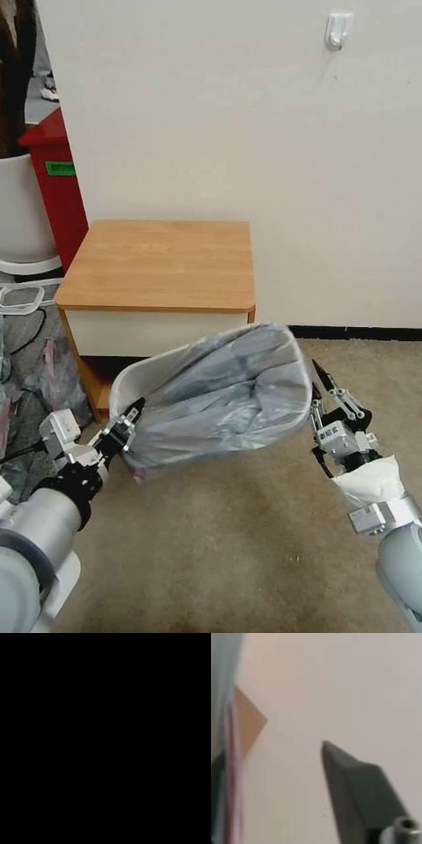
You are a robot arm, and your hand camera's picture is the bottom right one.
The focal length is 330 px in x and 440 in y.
[request] Camera distance of point 419,791 (centimetres)? No need to be exact.
[reply] 65
[request] How far off is point 312,773 from whoever took this picture (centimetres)? No need to be exact.
[reply] 65
[request] Guess how far point 275,668 is from the lens. Report lengths in centimetres. No need to be exact.
[reply] 65
[request] I want to know how far point 275,660 is from the camera. Report lengths in centimetres. No need to be exact.
[reply] 65
[request] Does point 406,671 sit beyond the 30 centimeters mark from the camera?
[reply] Yes
[request] What is the depth value of point 307,679 (centimetres)? No need to be exact.
[reply] 65
